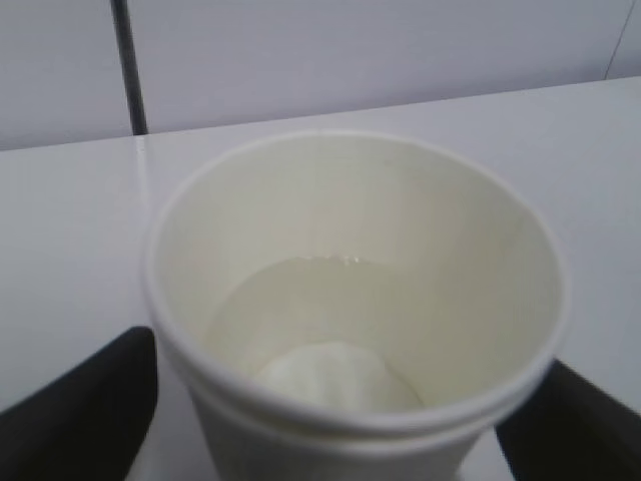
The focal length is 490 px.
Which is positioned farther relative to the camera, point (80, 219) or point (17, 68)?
point (17, 68)

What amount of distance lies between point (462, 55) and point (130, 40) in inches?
8.87

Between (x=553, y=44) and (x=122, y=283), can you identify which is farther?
(x=553, y=44)

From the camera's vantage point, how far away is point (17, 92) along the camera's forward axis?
0.835 ft

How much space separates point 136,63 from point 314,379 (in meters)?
0.204

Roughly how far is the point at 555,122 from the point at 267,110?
0.193 meters

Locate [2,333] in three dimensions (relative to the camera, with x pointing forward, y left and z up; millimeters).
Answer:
(162, 103, -35)

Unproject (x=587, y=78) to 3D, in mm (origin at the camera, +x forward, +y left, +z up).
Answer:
(428, -230, 125)

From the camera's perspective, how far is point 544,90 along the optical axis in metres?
0.385

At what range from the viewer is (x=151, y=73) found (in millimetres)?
274

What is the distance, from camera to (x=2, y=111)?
257 millimetres

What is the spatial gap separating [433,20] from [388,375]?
0.260m

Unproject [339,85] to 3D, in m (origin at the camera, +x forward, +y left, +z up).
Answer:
(0.328, -0.012, 0.092)

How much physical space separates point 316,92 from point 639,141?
20.9 centimetres

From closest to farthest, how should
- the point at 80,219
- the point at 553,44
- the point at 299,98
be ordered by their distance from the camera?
the point at 80,219 → the point at 299,98 → the point at 553,44

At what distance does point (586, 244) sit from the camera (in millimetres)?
223

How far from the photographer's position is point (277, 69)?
0.995 feet

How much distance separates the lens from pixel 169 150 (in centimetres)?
27.0

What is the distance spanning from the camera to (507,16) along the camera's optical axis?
354 mm

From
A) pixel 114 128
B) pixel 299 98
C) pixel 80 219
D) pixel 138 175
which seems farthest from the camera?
pixel 299 98

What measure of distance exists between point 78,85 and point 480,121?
0.799 ft

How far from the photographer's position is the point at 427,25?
33.0cm

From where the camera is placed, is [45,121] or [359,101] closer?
[45,121]
